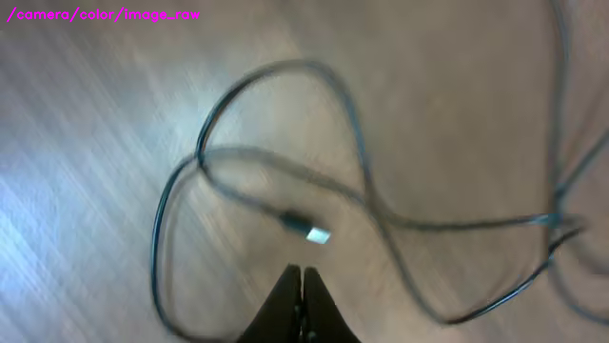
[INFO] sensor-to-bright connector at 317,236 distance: 8.1 inches
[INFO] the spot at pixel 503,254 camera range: 9.4 inches
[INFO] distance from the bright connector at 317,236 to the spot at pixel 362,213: 1.4 inches
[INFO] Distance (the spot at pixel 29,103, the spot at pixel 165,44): 3.2 inches
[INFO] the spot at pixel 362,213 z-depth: 8.5 inches
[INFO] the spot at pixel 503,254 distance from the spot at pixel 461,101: 4.9 inches
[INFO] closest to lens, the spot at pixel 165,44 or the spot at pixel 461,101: the spot at pixel 165,44
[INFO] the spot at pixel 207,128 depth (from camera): 7.6 inches
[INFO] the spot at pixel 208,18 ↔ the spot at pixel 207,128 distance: 2.8 inches
